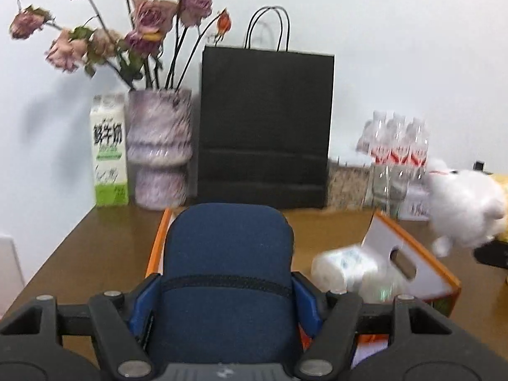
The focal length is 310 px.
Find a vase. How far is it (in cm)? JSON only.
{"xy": [158, 138], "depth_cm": 56.6}
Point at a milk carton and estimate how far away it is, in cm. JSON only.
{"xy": [108, 116], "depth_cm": 57.7}
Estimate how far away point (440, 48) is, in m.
0.61
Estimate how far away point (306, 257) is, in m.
0.47
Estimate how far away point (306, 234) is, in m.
0.47
